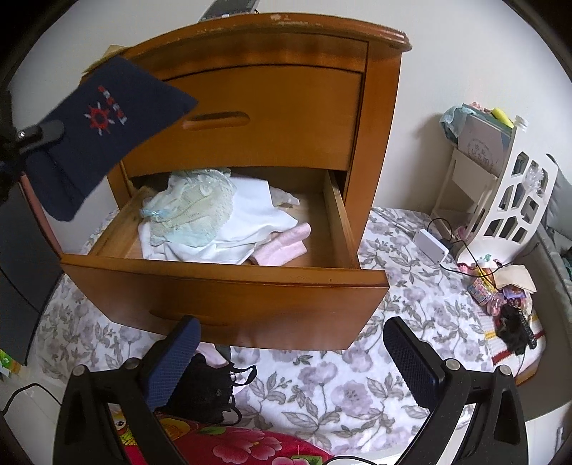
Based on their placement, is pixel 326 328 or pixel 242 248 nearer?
pixel 326 328

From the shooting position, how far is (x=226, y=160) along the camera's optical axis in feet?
0.947

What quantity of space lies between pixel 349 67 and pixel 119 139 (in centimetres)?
25.5

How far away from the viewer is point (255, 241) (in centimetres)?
29.4

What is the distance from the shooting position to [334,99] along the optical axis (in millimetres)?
225

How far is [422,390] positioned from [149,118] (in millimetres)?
228

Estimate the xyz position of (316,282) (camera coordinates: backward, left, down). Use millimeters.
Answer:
(-163, -20, 23)

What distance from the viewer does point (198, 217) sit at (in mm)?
290

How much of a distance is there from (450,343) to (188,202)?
58.6cm

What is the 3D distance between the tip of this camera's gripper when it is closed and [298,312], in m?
0.063

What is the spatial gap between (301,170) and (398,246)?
36.7 cm

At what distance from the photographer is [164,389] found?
6.6 centimetres

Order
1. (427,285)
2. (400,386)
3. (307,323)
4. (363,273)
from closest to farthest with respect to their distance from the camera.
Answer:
(363,273) → (307,323) → (400,386) → (427,285)

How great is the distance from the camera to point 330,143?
10.63 inches

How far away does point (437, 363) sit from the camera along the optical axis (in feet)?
0.214

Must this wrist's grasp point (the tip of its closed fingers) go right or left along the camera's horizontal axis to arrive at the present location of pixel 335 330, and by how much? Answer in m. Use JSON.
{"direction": "right", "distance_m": 0.047}

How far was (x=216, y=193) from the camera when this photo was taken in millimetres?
294

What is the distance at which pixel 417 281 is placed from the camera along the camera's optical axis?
0.491m

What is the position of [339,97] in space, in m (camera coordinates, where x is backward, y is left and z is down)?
(-0.222, -0.063, -0.194)

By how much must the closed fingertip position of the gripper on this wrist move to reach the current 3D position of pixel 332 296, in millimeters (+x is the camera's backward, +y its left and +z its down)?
(-42, -33, -1)

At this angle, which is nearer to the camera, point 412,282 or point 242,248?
point 242,248

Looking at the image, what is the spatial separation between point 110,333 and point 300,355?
1.417ft

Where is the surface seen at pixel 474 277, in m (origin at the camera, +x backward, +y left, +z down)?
(-0.489, -0.563, 0.075)

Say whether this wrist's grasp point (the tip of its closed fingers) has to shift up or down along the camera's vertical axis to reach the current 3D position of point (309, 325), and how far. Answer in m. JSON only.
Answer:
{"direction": "down", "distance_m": 0.036}

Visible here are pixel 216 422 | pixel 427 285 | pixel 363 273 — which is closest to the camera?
pixel 363 273

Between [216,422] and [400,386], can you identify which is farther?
[400,386]

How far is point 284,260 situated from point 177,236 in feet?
0.509
